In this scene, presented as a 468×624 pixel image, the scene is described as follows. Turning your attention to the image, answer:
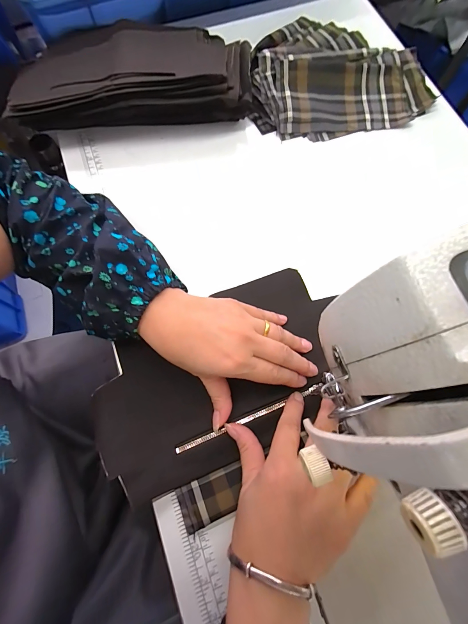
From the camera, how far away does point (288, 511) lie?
20.0 cm

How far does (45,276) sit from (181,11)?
49.5cm

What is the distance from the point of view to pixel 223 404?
0.274 m

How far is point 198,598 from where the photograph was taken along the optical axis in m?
0.243

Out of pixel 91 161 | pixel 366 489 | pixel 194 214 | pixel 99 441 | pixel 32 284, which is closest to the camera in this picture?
pixel 366 489

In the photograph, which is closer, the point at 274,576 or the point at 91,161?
the point at 274,576

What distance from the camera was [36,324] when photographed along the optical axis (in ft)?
2.363

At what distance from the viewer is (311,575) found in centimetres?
19.4

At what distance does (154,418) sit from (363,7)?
2.343 ft

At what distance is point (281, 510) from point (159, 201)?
0.419 meters

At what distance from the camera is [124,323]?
0.831ft

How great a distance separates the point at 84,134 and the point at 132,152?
0.068 meters

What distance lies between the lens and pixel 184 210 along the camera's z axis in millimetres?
455

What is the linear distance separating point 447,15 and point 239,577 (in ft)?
5.026

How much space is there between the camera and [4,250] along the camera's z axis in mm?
261

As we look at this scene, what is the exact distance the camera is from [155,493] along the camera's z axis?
255 mm

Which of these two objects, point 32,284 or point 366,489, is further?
point 32,284

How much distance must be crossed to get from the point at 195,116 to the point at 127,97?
85mm

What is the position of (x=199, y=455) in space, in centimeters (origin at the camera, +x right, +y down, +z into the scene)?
(-3.3, 13.7, 27.2)

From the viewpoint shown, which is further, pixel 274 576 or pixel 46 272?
pixel 46 272

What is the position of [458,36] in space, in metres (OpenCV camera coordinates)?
(0.707, -0.869, 0.894)

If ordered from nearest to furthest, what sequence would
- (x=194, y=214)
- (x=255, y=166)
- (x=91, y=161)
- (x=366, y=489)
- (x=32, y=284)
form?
1. (x=366, y=489)
2. (x=91, y=161)
3. (x=255, y=166)
4. (x=194, y=214)
5. (x=32, y=284)

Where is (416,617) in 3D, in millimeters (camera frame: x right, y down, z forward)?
(152, 255, 236)
